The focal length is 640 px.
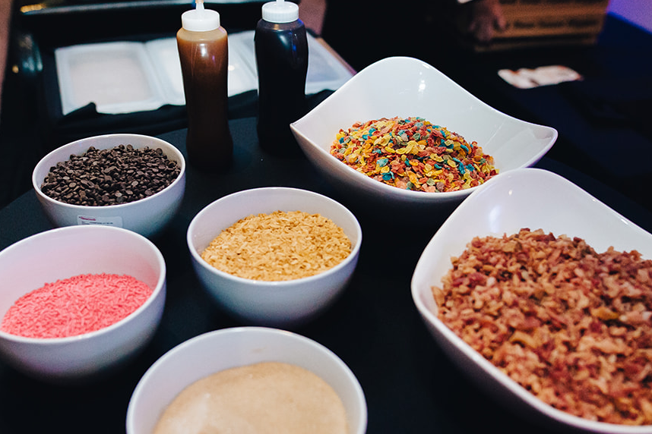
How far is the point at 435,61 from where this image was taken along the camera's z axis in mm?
2429

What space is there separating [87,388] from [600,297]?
64 cm

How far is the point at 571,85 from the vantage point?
2.13 meters

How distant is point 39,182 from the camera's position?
38.9 inches

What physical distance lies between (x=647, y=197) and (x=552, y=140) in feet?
2.65

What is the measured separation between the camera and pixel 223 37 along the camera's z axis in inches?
43.8

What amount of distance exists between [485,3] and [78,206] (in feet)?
5.97

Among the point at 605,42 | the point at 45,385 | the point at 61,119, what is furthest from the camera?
the point at 605,42

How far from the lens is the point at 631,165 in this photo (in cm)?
173

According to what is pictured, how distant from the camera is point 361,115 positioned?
1.29m

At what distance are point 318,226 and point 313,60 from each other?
1017mm

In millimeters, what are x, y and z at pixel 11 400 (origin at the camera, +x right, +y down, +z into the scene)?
(-375, 219, 745)

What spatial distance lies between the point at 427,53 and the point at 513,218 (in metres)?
1.58

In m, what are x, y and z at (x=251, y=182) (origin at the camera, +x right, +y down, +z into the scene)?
(-0.14, -0.06, 1.18)

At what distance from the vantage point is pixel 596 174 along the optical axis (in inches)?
69.0

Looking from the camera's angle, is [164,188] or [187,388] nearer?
[187,388]

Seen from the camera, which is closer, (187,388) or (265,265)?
(187,388)

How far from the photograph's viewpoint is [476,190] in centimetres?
94

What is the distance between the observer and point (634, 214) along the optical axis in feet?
3.85

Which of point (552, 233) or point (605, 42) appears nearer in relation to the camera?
point (552, 233)

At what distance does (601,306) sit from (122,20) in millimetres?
1648

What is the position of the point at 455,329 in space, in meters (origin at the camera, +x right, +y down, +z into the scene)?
(0.15, 0.13, 0.77)

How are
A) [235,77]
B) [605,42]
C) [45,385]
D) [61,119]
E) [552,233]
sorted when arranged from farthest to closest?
[605,42]
[235,77]
[61,119]
[552,233]
[45,385]
